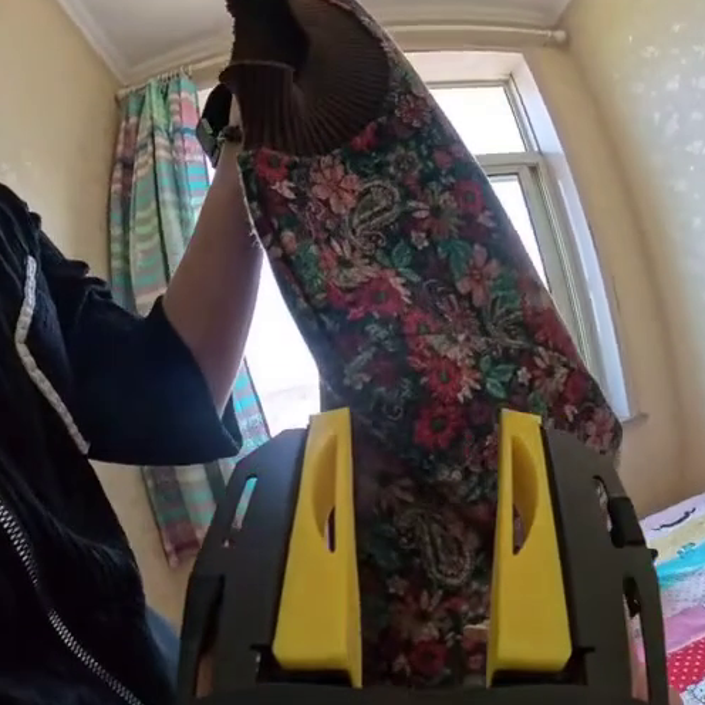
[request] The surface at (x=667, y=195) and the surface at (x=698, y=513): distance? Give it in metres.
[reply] 1.190
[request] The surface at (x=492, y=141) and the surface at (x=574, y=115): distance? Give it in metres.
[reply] 0.409
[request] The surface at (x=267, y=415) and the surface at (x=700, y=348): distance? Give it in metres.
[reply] 1.723
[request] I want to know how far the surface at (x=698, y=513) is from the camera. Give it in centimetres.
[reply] 79.8
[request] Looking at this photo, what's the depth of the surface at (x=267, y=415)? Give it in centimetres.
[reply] 156.0
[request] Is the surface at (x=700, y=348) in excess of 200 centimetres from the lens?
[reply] No
